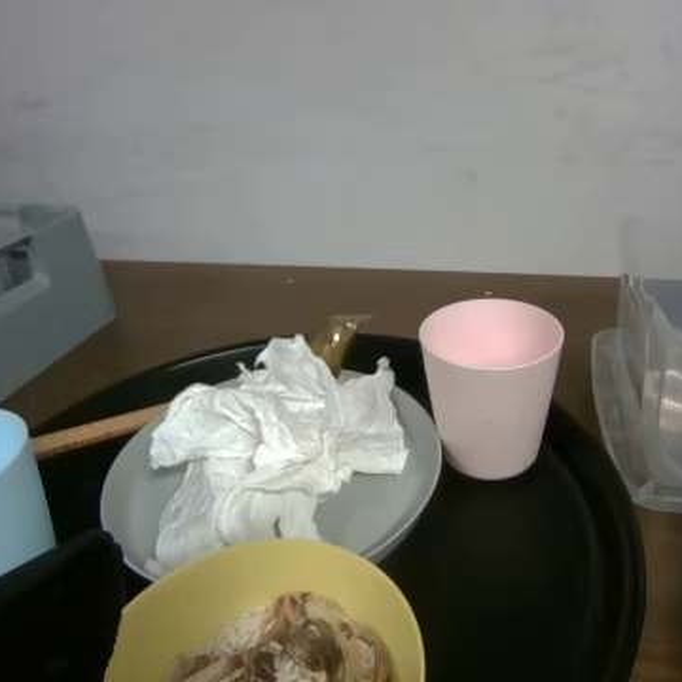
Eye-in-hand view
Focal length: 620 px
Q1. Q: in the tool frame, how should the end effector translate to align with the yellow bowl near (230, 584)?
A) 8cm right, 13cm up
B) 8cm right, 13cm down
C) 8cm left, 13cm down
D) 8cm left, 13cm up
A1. C)

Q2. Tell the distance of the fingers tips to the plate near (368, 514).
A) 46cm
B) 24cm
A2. B)

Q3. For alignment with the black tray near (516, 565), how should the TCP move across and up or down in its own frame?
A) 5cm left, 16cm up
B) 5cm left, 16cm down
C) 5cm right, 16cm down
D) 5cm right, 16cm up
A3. C)

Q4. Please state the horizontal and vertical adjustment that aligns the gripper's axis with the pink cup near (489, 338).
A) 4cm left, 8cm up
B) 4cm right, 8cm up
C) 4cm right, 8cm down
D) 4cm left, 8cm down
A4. C)

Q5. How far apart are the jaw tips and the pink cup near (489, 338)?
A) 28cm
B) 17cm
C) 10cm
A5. A)

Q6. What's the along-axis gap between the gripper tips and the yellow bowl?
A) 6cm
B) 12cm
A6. B)

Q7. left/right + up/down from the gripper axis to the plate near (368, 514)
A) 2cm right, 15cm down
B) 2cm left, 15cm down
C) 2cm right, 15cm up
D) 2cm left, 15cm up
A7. B)

